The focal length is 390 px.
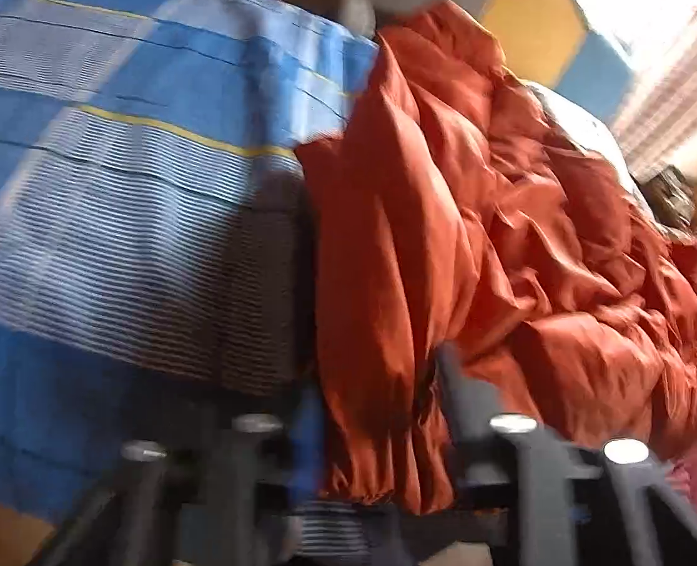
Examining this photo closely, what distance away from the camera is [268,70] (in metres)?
0.286

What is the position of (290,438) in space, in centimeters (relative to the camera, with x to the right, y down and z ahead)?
(-1.2, 3.2, 7.5)

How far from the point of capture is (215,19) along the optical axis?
29.6 cm

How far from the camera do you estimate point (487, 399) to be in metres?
0.083

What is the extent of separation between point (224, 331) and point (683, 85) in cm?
190.5

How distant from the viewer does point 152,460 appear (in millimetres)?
65

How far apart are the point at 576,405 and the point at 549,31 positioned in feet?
4.156

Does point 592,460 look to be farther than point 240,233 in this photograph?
No

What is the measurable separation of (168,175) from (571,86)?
1.376 metres

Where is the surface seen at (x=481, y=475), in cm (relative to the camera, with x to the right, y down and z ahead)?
(2.5, 3.7, 6.4)

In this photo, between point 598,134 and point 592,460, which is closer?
point 592,460

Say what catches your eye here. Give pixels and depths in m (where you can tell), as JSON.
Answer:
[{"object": "orange puffer jacket", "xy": [506, 214]}, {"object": "blue plaid sheet", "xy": [69, 151], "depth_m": 0.162}]

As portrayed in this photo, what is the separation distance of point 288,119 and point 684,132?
1963mm

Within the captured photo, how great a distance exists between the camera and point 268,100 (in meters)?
0.263

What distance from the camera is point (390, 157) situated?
0.115 m

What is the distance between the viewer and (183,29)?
266mm

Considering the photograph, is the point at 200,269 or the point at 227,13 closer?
the point at 200,269

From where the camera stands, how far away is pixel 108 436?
0.118 meters
